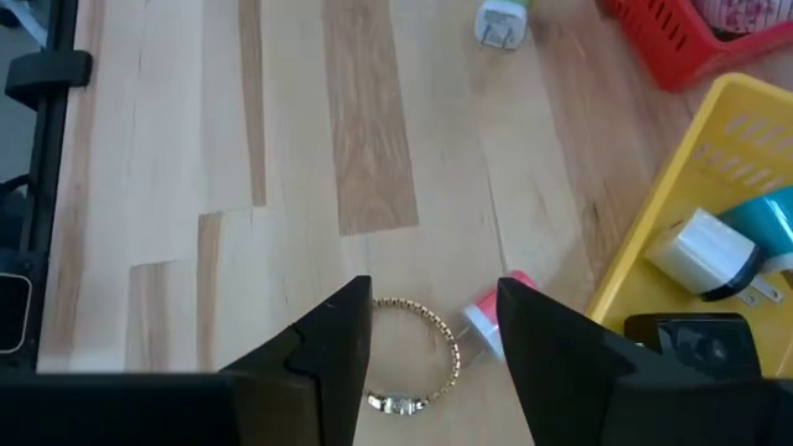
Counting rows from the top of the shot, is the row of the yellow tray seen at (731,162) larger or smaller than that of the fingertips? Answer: The row number is smaller for the yellow tray seen at (731,162).
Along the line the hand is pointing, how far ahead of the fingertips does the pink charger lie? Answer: Around 6.6 cm forward.
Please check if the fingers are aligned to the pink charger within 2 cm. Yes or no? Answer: no
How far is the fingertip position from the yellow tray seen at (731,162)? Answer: 19.1 cm in a straight line.
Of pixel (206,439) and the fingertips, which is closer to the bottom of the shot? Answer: Pixel (206,439) is closer to the bottom edge than the fingertips.
